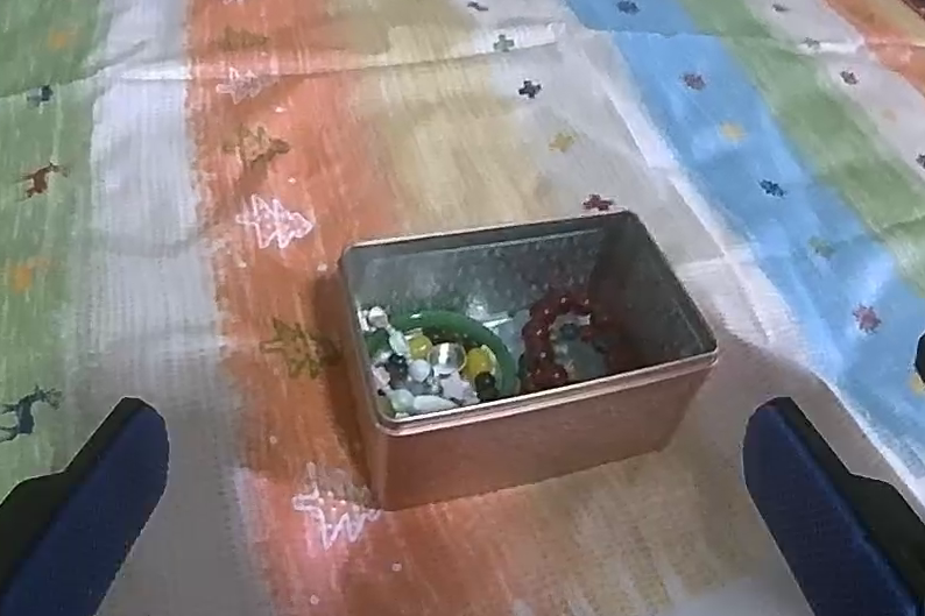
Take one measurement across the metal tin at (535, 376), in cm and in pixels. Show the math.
Actual size ≈ 11.1 cm
Edges: (508, 226), (554, 475)
Size in pixels = √((554 - 508)² + (475 - 226)²) = 253 px
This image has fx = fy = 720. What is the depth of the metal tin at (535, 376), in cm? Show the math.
Depth = focal length × actual size / size in pixels = 720 × 11.1 / 253 = 31.6 cm
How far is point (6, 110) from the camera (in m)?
0.418
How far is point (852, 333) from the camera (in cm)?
37.0
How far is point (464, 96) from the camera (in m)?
0.485
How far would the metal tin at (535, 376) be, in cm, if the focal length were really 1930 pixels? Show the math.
Depth = focal length × actual size / size in pixels = 1930 × 11.1 / 253 = 84.7 cm
